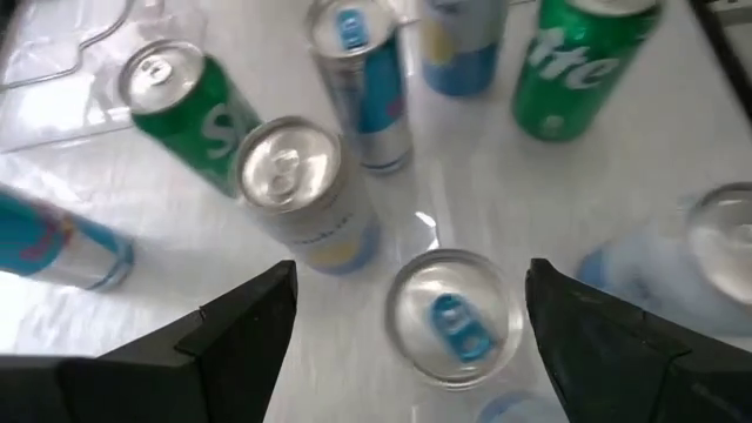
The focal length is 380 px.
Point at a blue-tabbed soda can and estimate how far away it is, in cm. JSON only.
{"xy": [61, 250], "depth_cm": 25.8}
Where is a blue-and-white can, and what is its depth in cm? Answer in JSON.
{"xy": [461, 22], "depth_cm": 25.5}
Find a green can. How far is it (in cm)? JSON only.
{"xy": [593, 31], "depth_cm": 20.7}
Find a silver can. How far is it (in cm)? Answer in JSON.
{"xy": [299, 181], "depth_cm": 18.4}
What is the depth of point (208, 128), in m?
0.234
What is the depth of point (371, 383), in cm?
26.4
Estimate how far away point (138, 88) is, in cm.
22.2
